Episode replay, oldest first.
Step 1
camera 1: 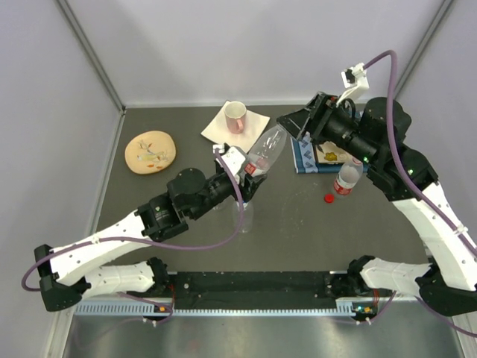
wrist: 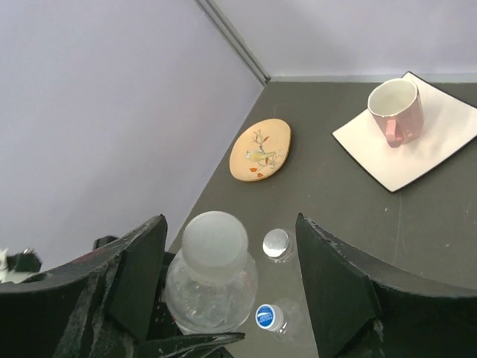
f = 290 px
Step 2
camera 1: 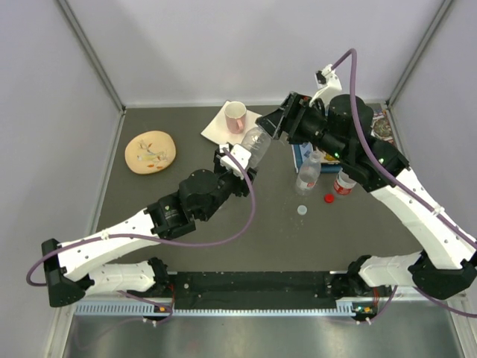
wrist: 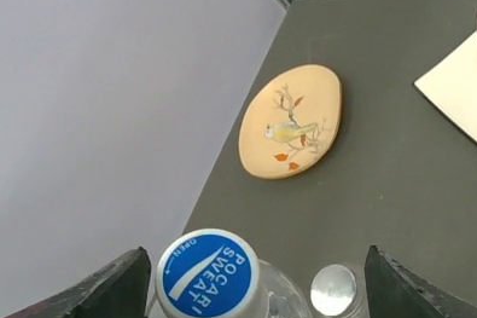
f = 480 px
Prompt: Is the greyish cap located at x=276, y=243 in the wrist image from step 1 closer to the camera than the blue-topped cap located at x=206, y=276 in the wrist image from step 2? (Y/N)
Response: N.

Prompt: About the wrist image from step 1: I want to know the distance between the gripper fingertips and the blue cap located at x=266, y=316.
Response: 0.270 meters.

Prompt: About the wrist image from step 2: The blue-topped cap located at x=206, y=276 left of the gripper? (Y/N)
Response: Y.

